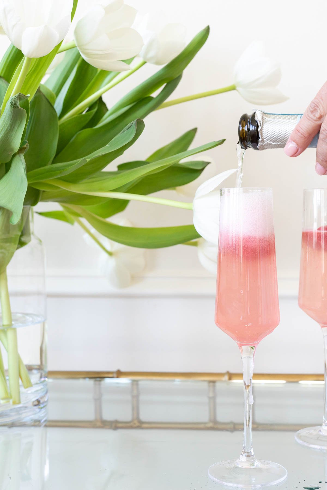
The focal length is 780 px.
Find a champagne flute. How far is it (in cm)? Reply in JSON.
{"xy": [247, 310], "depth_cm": 59.4}
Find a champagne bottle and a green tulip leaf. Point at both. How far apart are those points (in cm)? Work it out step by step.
Champagne bottle: pixel (268, 129), depth: about 63.7 cm
Green tulip leaf: pixel (128, 175), depth: about 66.9 cm
Offset in the image plane: about 11.9 cm
Depth offset = 66.9 - 63.7 = 3.2 cm
Distance = sqrt(offset in the image plane^2 + depth offset^2) = sqrt(11.9^2 + 3.2^2) = 12.3 cm
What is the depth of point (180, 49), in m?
0.73
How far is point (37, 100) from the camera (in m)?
0.68
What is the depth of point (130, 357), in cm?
90.5
